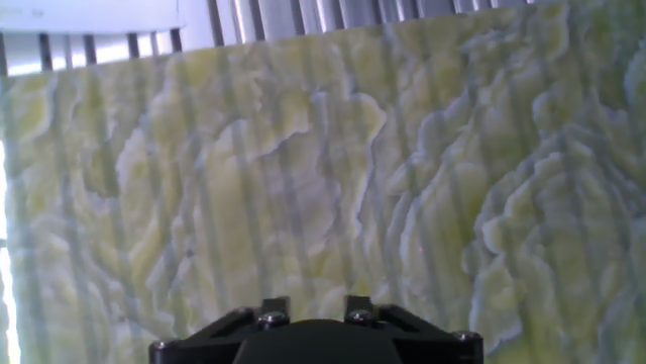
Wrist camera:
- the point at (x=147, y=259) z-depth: 417 millimeters.
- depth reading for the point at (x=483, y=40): 467 millimeters.
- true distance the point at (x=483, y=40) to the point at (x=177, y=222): 352 millimeters.
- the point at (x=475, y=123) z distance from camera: 458 millimeters.
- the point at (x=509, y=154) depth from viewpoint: 459 millimeters.
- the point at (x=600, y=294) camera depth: 455 millimeters.
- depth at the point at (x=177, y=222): 422 millimeters.
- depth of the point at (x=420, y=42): 460 millimeters.
